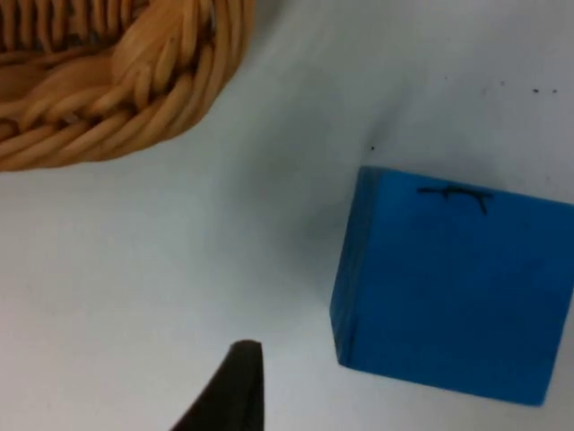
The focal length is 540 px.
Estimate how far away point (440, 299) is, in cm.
12.9
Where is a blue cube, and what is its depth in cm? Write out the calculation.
Location: (455, 282)
Edge pixels: (433, 385), (474, 187)
Size in pixels = sqrt((474 - 433)**2 + (385 - 187)**2) = 202 px
Actual size ~ 4.8 cm
Depth = focal length * actual size / size in pixels = 540 * 4.8 / 202 = 12.8 cm
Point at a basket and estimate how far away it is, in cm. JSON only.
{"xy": [118, 102], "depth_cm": 11.1}
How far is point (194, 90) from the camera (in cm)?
11.1
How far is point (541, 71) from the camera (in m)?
0.172
